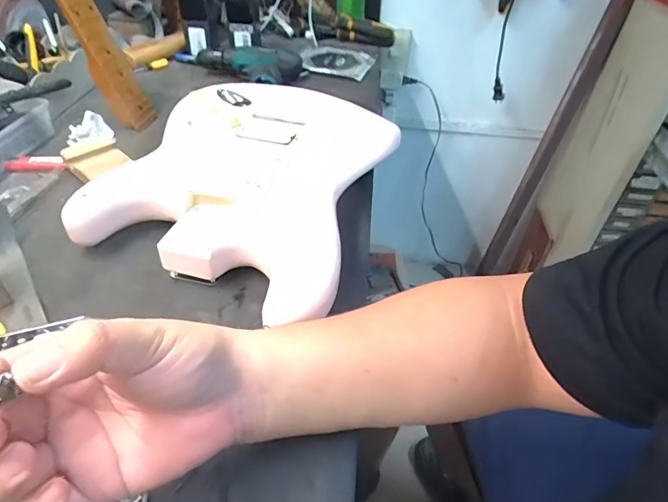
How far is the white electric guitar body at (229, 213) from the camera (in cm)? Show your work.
Opposite edges: (68, 198), (329, 312)
Real size: about 34.4 cm
Apparent size = sqrt((329 - 68)^2 + (312 - 198)^2) = 285 px
Focal length: about 440 px
Distance from the camera = focal length * real size / apparent size = 440 * 34.4 / 285 = 53.1 cm
